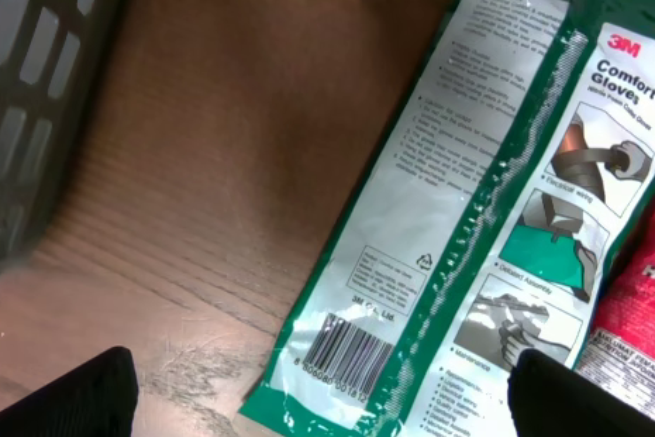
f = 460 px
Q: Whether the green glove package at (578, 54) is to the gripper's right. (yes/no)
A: yes
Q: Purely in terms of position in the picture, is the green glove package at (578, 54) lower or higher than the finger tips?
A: higher
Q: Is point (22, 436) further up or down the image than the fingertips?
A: down
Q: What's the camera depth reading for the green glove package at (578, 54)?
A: 22 cm
